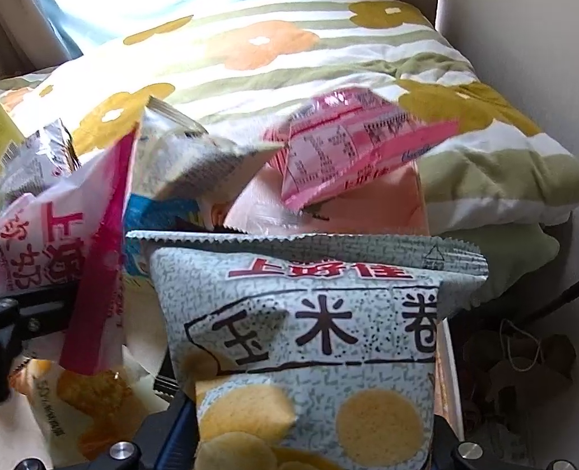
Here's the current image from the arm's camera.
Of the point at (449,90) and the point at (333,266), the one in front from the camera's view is the point at (333,266).
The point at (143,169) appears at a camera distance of 17.8 cm.
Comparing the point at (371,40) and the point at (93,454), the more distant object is the point at (371,40).
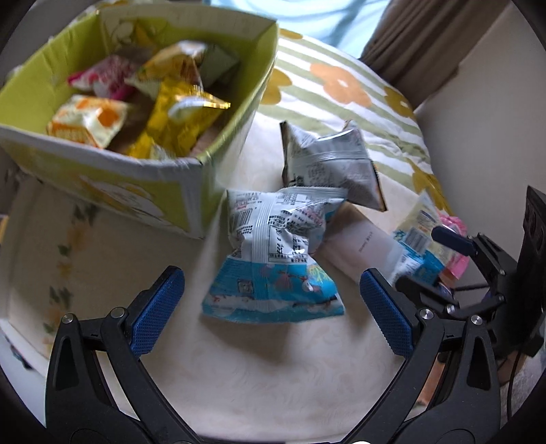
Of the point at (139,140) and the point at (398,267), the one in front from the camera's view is the point at (139,140).
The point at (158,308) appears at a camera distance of 7.6 cm.
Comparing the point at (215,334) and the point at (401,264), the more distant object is the point at (401,264).
